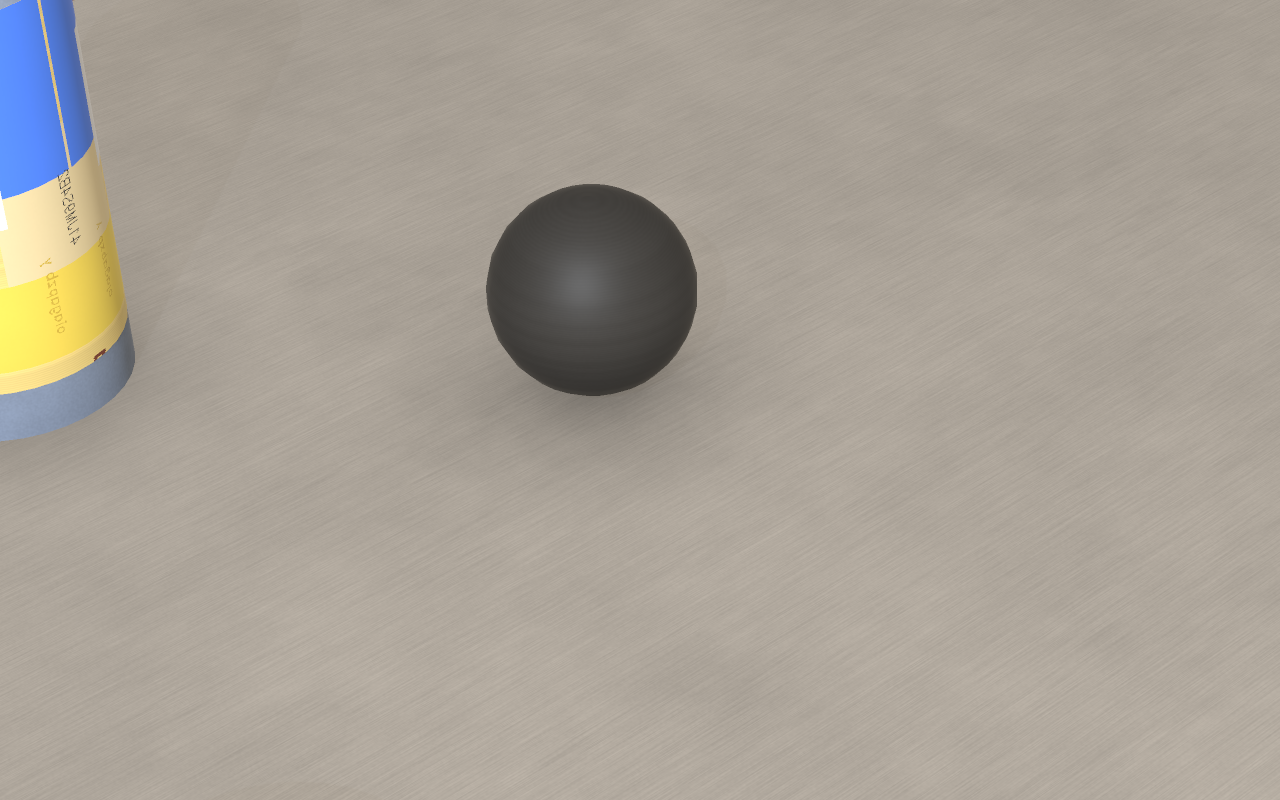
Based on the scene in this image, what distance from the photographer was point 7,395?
66.9 centimetres

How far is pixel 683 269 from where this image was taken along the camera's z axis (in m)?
0.66

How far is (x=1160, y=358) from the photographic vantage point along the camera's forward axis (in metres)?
0.69

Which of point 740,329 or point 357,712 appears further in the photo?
point 740,329

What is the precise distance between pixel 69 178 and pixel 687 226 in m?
0.19

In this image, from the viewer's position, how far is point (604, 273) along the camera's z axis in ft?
2.12

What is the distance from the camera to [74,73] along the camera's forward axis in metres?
0.65

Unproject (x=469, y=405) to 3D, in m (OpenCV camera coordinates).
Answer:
(-0.046, 0.001, 0.683)

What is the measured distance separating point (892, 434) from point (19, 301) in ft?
0.76

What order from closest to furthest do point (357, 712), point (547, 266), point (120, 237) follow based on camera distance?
1. point (357, 712)
2. point (547, 266)
3. point (120, 237)

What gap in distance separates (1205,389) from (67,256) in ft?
1.00

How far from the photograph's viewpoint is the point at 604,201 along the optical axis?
2.161 ft

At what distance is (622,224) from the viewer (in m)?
0.65

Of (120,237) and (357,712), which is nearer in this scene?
(357,712)

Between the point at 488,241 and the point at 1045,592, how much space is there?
0.729 feet

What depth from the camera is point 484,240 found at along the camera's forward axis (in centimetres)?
75.3

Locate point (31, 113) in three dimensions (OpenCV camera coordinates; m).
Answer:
(-0.153, -0.072, 0.632)

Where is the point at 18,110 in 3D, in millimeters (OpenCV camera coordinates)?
(-155, -72, 628)

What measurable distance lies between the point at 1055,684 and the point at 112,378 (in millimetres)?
272

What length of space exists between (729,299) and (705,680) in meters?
0.16

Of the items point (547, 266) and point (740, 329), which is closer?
point (547, 266)

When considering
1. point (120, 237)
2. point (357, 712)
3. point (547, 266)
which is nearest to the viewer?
point (357, 712)

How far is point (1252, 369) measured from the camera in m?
0.69
